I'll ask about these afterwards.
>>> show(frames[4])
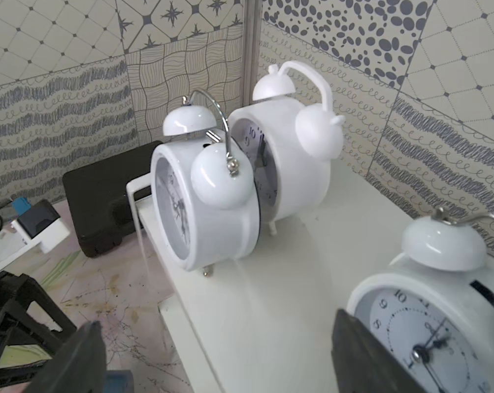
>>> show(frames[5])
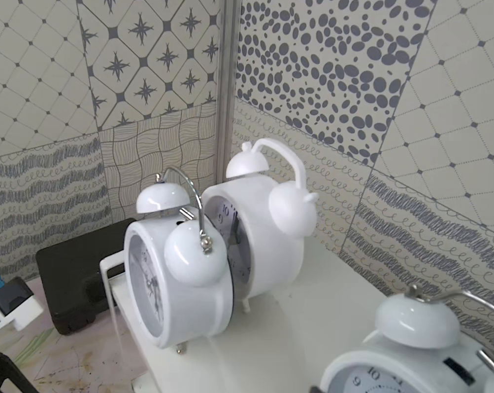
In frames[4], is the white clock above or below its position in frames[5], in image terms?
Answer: Above.
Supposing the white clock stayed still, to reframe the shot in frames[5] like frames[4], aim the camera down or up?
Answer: Down.
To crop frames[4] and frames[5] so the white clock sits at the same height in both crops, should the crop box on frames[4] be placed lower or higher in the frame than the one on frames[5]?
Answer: Higher.
